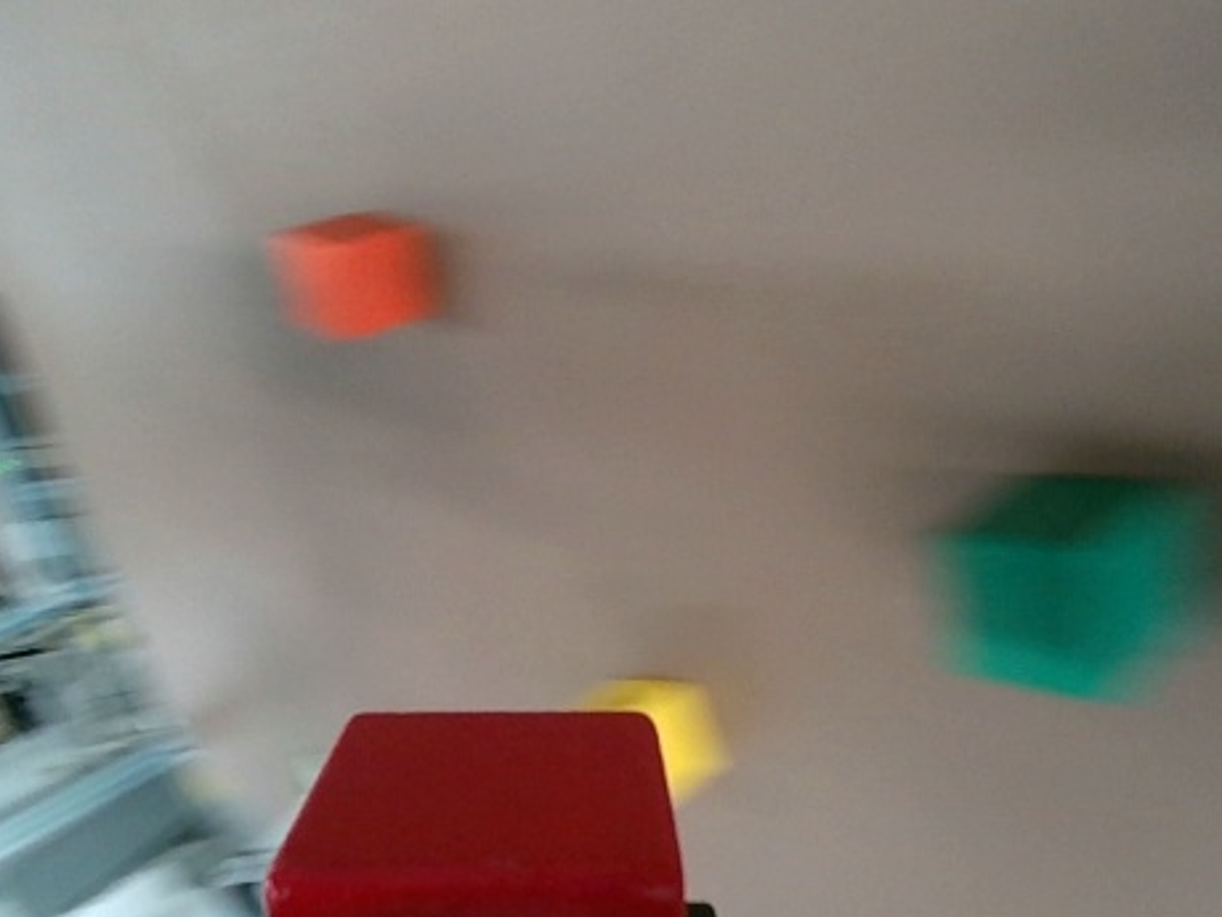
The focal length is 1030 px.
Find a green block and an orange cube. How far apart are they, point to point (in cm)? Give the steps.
Green block: pixel (1074, 580), depth ~ 27.7 cm
Orange cube: pixel (354, 275), depth ~ 51.9 cm
Gap in the image plane ~ 29.0 cm
Depth gap = 51.9 - 27.7 = 24.2 cm
Straight-line distance = sqrt(gap in the image plane**2 + depth gap**2) = sqrt(29.0**2 + 24.2**2) = 37.8 cm
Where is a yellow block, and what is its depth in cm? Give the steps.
Location: (678, 705)
Edges: (624, 678), (718, 775)
Size in pixels = sqrt((718 - 624)**2 + (775 - 678)**2) = 135 px
Real size ~ 7.0 cm
Depth = focal length * real size / size in pixels = 1030 * 7.0 / 135 = 53.4 cm
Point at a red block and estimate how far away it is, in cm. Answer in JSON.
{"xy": [476, 913], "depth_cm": 12.3}
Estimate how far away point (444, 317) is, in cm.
54.3
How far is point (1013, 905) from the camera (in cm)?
41.1
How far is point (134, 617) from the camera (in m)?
1.444
